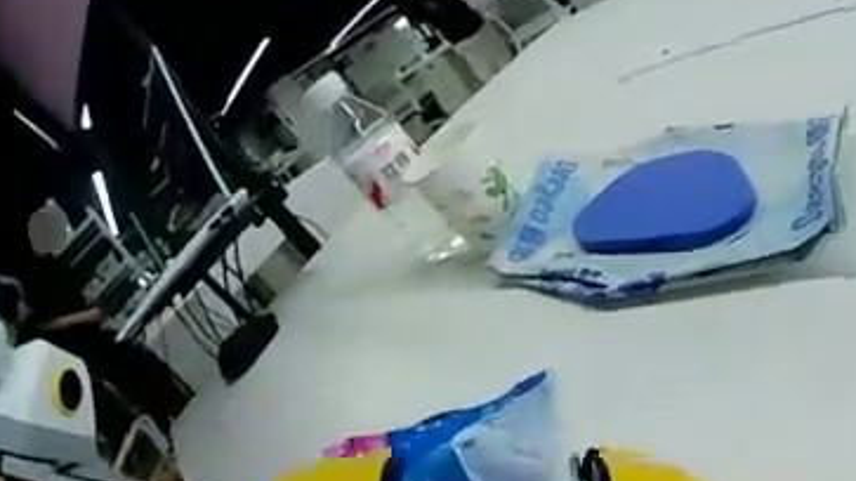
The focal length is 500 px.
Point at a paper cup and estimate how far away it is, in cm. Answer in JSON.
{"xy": [458, 173], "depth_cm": 32.4}
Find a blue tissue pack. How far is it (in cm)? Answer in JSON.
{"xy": [788, 159], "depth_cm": 21.8}
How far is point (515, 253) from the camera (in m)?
0.316
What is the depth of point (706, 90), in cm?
36.0
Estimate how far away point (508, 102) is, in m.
0.739
